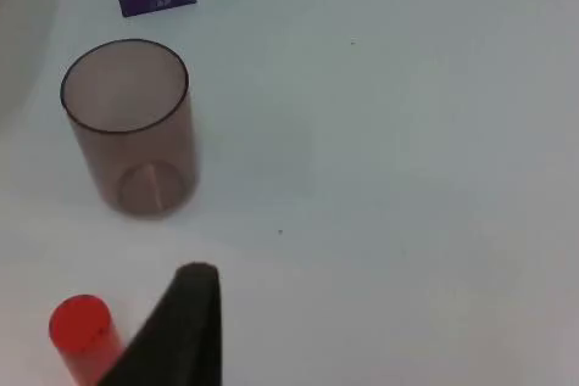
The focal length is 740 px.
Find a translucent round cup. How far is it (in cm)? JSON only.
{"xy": [124, 93], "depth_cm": 45.0}
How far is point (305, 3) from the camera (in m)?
0.59
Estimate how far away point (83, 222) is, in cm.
46.2
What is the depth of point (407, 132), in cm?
50.2
